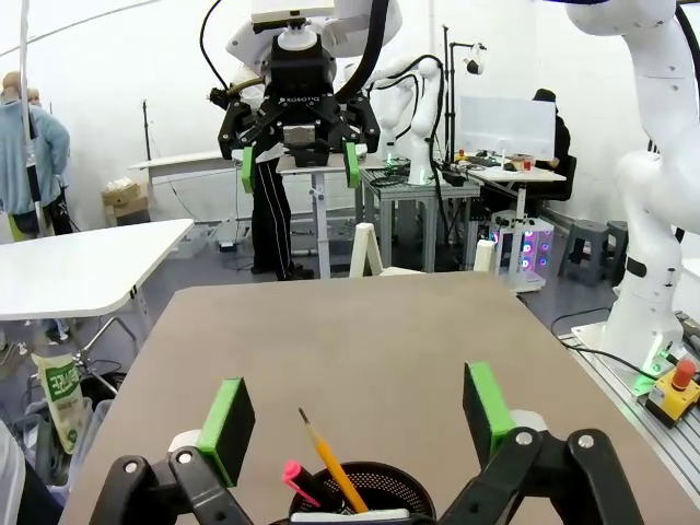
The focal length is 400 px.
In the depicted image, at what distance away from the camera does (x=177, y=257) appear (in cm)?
349.1

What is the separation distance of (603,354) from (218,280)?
2.801 metres

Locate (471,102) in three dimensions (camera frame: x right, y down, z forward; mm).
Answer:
(781, -1102, 2368)

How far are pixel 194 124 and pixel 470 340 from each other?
3.859 metres

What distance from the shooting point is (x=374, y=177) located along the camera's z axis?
2.508 meters

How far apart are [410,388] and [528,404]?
14.0cm

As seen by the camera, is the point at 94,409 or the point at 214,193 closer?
the point at 94,409

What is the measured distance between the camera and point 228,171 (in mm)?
3514

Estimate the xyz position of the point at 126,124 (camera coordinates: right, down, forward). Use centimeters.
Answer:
(-236.5, -152.6, 348.4)

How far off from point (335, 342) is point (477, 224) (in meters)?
2.117

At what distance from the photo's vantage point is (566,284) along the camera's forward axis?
2747 millimetres

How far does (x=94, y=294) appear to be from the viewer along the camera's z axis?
0.685 metres

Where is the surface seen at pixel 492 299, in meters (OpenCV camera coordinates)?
(0.237, 0.049, 0.645)

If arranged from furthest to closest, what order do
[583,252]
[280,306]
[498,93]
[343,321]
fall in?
1. [498,93]
2. [583,252]
3. [280,306]
4. [343,321]

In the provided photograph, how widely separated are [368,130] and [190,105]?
386.3cm

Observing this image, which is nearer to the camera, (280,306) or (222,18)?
(280,306)

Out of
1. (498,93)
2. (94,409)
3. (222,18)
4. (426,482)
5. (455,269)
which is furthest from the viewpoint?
(498,93)

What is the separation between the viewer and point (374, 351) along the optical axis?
51.9cm

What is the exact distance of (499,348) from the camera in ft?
1.675

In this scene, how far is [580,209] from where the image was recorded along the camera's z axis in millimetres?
3395

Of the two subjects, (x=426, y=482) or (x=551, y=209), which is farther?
(x=551, y=209)

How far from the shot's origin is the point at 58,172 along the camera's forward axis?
1939 mm

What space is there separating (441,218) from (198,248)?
2.314m
